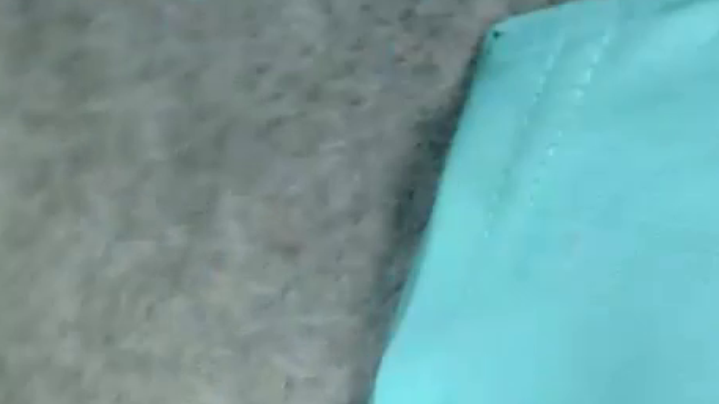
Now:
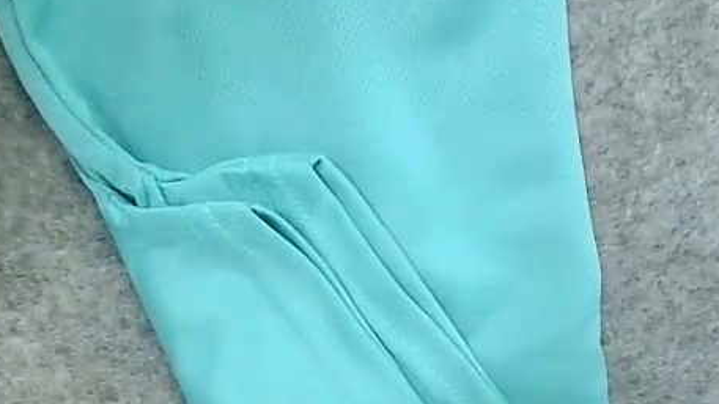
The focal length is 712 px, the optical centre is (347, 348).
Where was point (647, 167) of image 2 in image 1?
out of view
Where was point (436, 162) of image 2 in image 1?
out of view
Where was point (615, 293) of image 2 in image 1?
out of view
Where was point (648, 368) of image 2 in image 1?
out of view
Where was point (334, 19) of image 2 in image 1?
out of view
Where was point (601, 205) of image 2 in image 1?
out of view
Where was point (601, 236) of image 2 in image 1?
out of view
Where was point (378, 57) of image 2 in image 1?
out of view
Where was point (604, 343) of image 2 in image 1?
out of view
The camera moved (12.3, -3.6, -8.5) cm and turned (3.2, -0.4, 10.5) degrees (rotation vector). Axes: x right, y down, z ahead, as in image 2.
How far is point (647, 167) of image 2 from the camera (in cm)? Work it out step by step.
In image 1: out of view, so can't triangulate
Depth by eye ≈ 21.0 cm
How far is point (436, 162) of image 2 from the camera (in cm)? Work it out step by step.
In image 1: out of view, so can't triangulate
Depth by eye ≈ 20.3 cm
